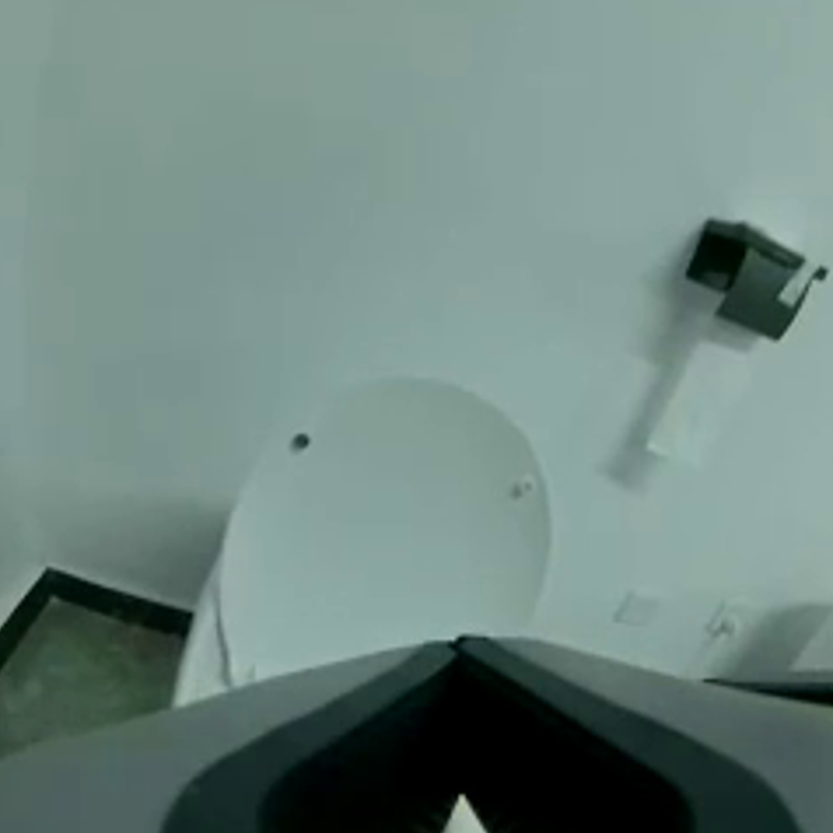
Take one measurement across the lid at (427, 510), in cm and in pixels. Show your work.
Physical size ≈ 35.6 cm
Opposite edges: (225, 547), (545, 489)
Size in the image = √((545 - 225)² + (547 - 489)²) = 325 px
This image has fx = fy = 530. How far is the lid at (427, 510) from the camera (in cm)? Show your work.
Distance from the camera = focal length · physical size / size in the image = 530 · 35.6 / 325 = 58.1 cm
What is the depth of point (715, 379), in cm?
78.5
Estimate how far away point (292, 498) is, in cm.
53.6
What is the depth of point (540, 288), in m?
0.764
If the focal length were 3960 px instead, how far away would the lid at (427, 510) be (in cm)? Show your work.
Distance from the camera = focal length · physical size / size in the image = 3960 · 35.6 / 325 = 433.8 cm
